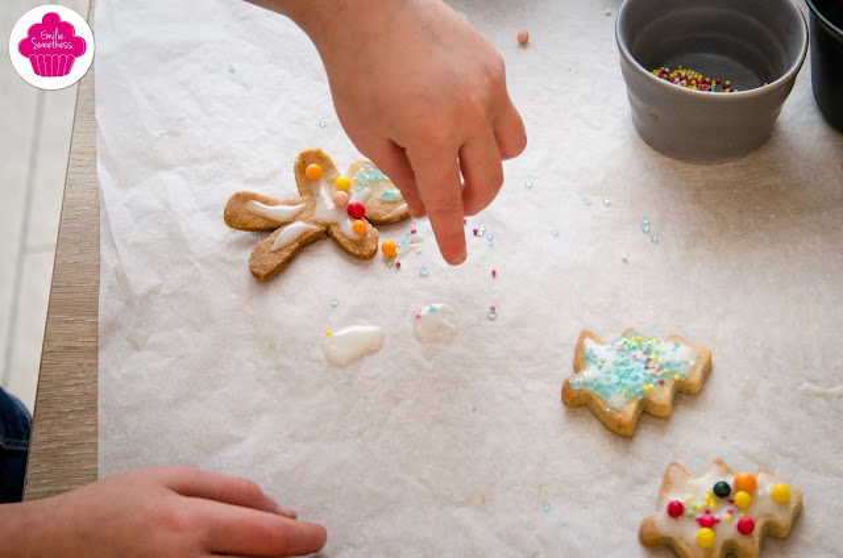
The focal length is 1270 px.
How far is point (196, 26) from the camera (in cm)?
69.6
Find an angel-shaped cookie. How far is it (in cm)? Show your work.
Location: (318, 212)
Edge pixels: (228, 225), (398, 191)
Size in the image = √((398 − 228)² + (225 − 191)²) = 173 px
Actual size ≈ 8.5 cm
Distance from the camera = focal length × actual size / size in the image = 1270 × 8.5 / 173 = 62.4 cm
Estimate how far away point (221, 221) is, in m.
0.631
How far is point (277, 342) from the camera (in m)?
0.596
